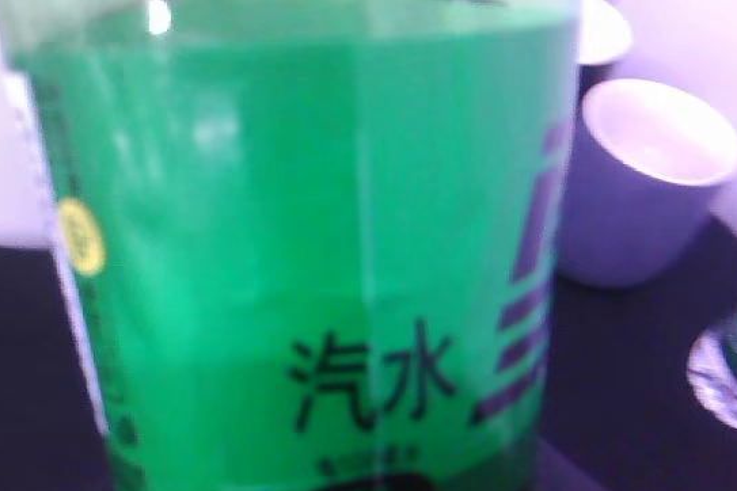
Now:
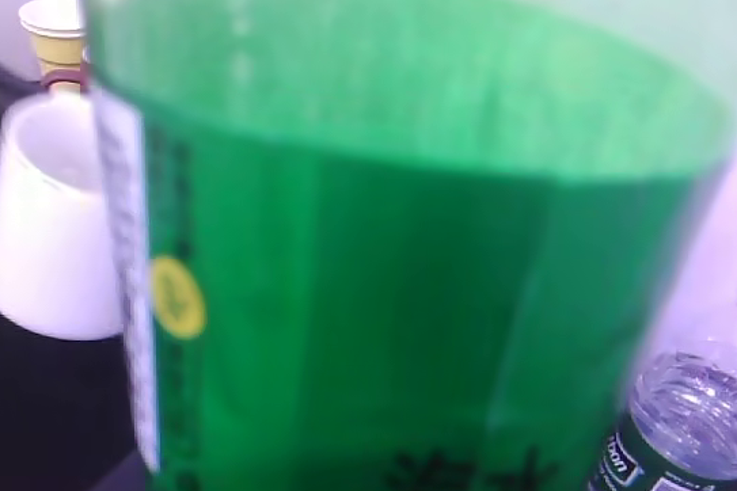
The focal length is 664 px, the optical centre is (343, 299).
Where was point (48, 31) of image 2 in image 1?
out of view
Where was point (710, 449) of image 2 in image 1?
out of view
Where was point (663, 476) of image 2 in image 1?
out of view
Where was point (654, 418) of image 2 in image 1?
out of view
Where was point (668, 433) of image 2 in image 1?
out of view
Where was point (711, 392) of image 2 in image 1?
out of view
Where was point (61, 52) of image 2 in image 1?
out of view
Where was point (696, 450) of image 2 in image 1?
out of view
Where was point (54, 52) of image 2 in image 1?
out of view
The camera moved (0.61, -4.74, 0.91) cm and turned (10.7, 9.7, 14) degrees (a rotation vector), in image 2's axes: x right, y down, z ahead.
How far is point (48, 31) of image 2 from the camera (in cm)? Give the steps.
In image 1: out of view, so can't triangulate
Depth by eye ≈ 57.4 cm
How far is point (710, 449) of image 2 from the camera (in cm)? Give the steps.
In image 1: out of view, so can't triangulate
Depth by eye ≈ 28.9 cm
